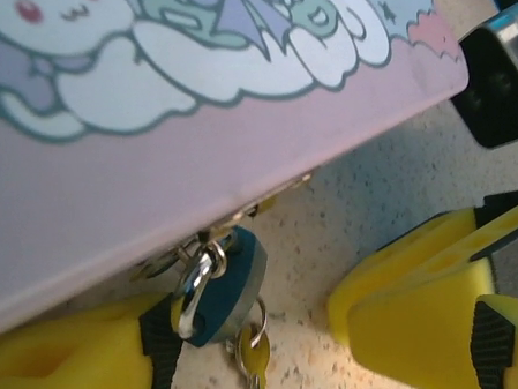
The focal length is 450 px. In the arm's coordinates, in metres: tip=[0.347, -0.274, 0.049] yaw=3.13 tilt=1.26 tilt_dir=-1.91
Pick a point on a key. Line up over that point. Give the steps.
Key: pixel (253, 352)
Where the gripper would land: (211, 351)
Gap right in the picture ≈ 0.012 m
Gap up in the picture ≈ 0.001 m
Picture right, in the arm's axes = (cos(yaw), sin(yaw)) = (cos(3.13), sin(3.13)) = (-1.000, 0.012)
Picture up, in the arm's axes = (-sin(yaw), cos(yaw)) = (-0.012, -1.000)
Move = gap right · picture right + gap up · picture up = 0.012 · (-1.000, 0.012) + 0.001 · (-0.012, -1.000) = (-0.012, -0.001) m
New position = tip + move = (0.347, -0.274) + (-0.012, -0.001) = (0.335, -0.275) m
Distance to move = √((-0.012)² + (-0.001)²) = 0.012 m
Lined up already (within 0.02 m)? 0.012 < 0.02, so yes
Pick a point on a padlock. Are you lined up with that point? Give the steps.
Padlock: pixel (224, 275)
Where the gripper would land: (211, 351)
Gap right in the picture ≈ -0.010 m, ignoring height (the point only appears right of the landing spot because of the viewpoint)
Gap up in the picture ≈ 0.012 m
Picture right, in the arm's axes = (cos(yaw), sin(yaw)) = (cos(3.13), sin(3.13)) = (-1.000, 0.012)
Picture up, in the arm's axes = (-sin(yaw), cos(yaw)) = (-0.012, -1.000)
Move = gap right · picture right + gap up · picture up = -0.010 · (-1.000, 0.012) + 0.012 · (-0.012, -1.000) = (0.010, -0.012) m
New position = tip + move = (0.347, -0.274) + (0.010, -0.012) = (0.357, -0.286) m
Distance to move = √(0.010² + (-0.012)²) = 0.016 m
Lined up (within 0.02 m)? 0.016 < 0.02, so yes
